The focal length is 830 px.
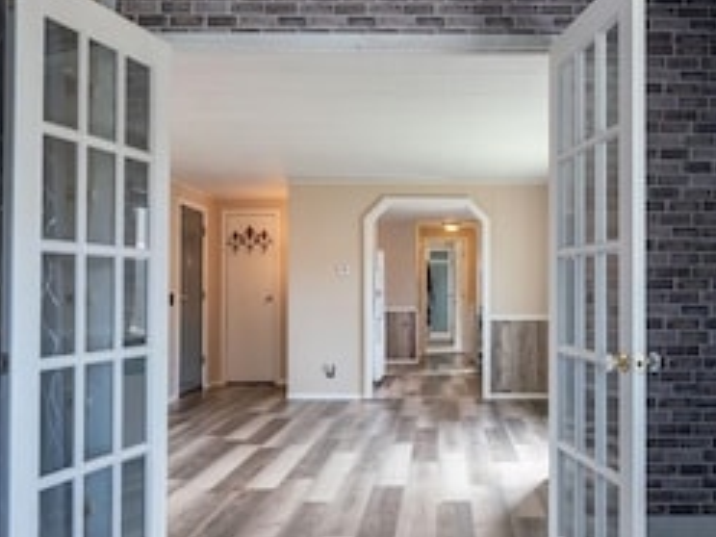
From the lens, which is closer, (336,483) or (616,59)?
(616,59)

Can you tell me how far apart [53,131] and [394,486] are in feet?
9.77

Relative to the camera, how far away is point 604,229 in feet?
8.69

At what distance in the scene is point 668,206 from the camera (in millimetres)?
3186

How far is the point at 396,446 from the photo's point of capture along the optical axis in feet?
20.8

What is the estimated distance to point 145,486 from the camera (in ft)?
11.0

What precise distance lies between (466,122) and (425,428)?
8.94 ft

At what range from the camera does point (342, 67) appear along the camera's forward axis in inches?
182

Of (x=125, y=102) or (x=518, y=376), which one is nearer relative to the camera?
(x=125, y=102)

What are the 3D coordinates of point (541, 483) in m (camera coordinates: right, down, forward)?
(1.14, 1.32, 4.95)

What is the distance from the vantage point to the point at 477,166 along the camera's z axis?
26.1ft

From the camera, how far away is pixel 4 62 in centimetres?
286

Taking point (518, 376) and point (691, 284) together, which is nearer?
point (691, 284)

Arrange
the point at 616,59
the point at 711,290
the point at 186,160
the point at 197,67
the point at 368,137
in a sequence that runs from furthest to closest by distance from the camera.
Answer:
the point at 186,160
the point at 368,137
the point at 197,67
the point at 711,290
the point at 616,59

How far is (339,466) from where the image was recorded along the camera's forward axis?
5.66 meters

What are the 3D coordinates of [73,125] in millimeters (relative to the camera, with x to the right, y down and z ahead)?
(-936, -480, 3045)

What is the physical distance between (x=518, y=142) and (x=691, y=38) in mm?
3469

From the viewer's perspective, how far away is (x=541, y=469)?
5365 mm

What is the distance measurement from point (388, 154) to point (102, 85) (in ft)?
14.6

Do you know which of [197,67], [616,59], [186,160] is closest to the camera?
[616,59]

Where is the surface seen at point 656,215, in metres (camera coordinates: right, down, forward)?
(1.20, -0.21, 3.19)

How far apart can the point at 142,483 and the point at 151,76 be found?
62.0 inches

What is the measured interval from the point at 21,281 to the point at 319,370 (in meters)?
6.54
